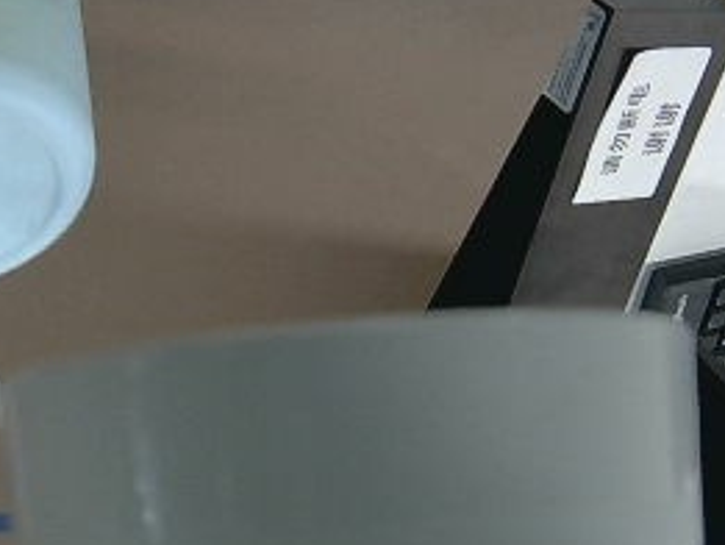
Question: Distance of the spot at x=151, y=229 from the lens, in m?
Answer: 0.450

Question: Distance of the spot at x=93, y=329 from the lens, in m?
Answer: 0.464

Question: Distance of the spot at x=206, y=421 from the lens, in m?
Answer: 0.102

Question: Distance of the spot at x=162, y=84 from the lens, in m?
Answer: 0.418

